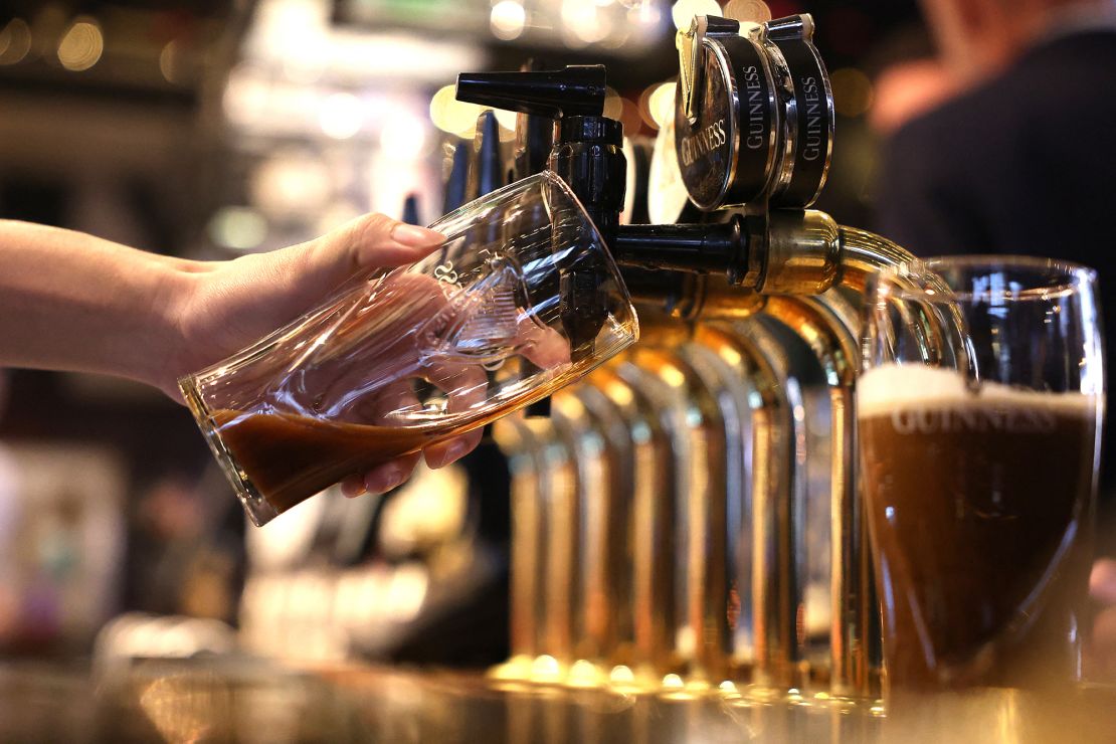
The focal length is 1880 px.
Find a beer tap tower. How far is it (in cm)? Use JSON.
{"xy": [737, 271], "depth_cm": 85.2}
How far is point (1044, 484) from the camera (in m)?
0.70
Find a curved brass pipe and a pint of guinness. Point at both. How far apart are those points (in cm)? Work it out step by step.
Curved brass pipe: at (764, 505), depth: about 96.3 cm
Pint of guinness: at (981, 469), depth: about 69.6 cm
Gap across the image: about 6.0 cm
Depth gap = 96.3 - 69.6 = 26.7 cm
Distance = sqrt(gap across the image^2 + depth gap^2) = sqrt(6.0^2 + 26.7^2) = 27.4 cm
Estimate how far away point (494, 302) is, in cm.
80.4
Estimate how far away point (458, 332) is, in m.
0.81
